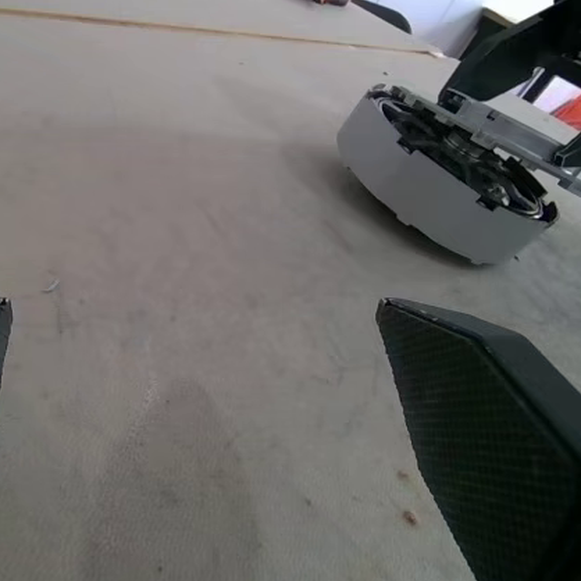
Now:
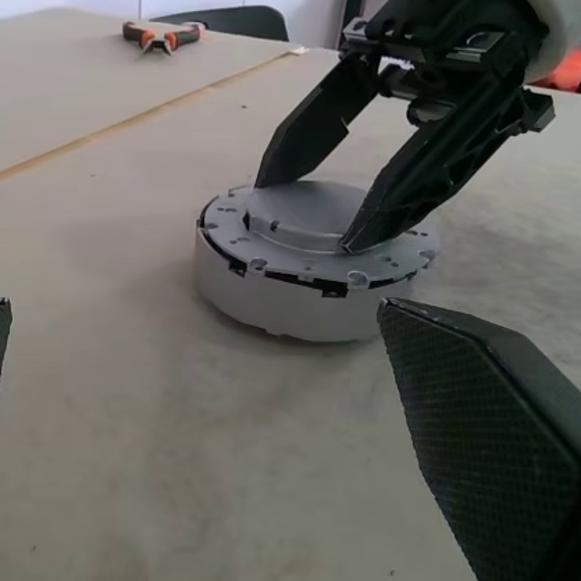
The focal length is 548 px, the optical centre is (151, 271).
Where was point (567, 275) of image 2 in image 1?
out of view
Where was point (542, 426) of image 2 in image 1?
on the gripper
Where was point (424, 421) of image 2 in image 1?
on the gripper
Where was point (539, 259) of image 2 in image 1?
out of view
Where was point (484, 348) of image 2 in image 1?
on the gripper
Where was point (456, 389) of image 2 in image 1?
on the gripper
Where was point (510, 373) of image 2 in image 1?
on the gripper
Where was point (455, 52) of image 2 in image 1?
out of view
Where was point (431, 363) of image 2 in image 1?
on the gripper
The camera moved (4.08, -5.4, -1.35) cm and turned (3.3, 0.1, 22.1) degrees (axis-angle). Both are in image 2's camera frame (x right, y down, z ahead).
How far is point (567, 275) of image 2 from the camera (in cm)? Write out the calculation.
Match in image 1: out of view, so can't triangulate
Depth ≈ 26.1 cm
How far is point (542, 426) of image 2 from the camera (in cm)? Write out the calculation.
Match in image 1: it moves with the camera, so can't triangulate
Depth ≈ 6.2 cm
